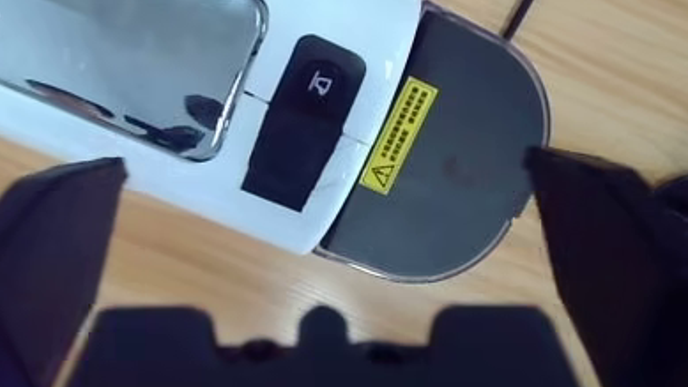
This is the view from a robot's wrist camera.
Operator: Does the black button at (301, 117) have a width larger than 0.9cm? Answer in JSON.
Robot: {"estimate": true}
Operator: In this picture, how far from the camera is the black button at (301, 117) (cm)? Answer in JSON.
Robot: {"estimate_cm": 14.3}
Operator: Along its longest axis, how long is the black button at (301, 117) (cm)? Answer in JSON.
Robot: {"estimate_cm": 4.8}
